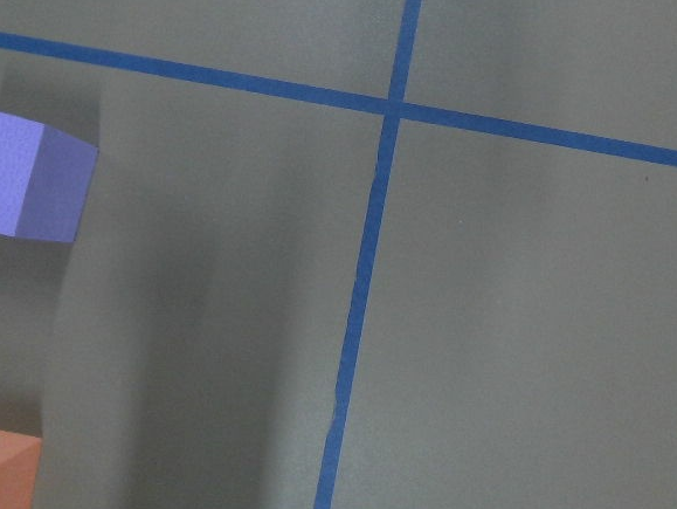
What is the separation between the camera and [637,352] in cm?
33.2

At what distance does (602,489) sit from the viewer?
332 mm

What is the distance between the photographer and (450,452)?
334 mm

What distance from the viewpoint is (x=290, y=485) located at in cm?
33.6

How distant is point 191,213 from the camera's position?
1.109 ft

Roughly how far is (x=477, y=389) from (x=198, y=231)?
199 mm

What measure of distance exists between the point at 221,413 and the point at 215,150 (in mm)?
163

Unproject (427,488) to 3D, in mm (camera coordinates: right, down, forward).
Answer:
(55, 145, 334)

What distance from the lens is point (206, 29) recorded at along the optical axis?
33.9 centimetres

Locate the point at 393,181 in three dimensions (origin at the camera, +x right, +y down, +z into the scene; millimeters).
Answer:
(34, -45, 336)

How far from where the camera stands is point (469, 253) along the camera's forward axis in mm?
335

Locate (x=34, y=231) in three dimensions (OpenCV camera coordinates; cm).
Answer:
(-16.4, -1.3, 29.5)

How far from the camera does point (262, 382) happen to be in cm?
33.7

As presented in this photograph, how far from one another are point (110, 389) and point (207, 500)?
91mm

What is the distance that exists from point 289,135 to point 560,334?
0.210 metres

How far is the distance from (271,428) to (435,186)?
0.595 feet

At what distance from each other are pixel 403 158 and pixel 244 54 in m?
0.119

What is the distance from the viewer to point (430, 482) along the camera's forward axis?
33.4 cm
